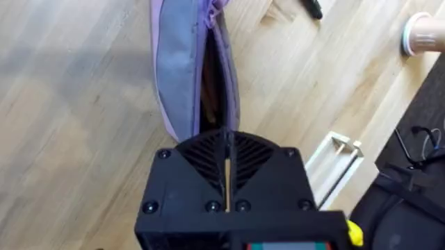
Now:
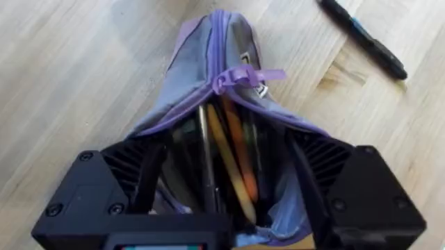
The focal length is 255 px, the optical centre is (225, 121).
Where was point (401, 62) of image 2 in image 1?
[320, 4]
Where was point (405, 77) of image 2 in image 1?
[321, 17]
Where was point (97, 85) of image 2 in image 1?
[74, 14]
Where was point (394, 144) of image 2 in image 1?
[307, 68]
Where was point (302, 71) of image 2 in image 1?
[249, 8]
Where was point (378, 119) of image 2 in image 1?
[299, 49]
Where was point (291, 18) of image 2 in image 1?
out of view
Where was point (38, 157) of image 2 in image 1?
[27, 80]
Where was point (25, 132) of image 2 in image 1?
[8, 58]
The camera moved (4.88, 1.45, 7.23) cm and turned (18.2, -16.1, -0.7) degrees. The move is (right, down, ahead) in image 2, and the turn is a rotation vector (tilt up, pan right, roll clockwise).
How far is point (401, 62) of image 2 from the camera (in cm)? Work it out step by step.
Same point in image 1: (320, 4)
Lens distortion: small
With the camera's turn undone = (320, 4) rotated by (-18.2, 16.1, 0.7) degrees = (401, 84)
Disparity in y = 84 - 62 = 22 px
Pixels from centre = 84 - 121 = -37 px
Depth = (focal length * move down - pixels from centre * move ahead) / disparity = (255 * 1.45 - (-37) * 7.23) / 22 = (369.75 - (-267.51)) / 22 = 637.26 / 22 = 29.0 cm
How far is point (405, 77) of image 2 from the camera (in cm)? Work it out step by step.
Same point in image 1: (321, 17)
Lens distortion: small
With the camera's turn undone = (321, 17) rotated by (-18.2, 16.1, 0.7) degrees = (404, 96)
Disparity in y = 96 - 77 = 19 px
Pixels from centre = 96 - 121 = -25 px
Depth = (focal length * move down - pixels from centre * move ahead) / disparity = (255 * 1.45 - (-25) * 7.23) / 19 = (369.75 - (-180.75)) / 19 = 550.5 / 19 = 29.0 cm
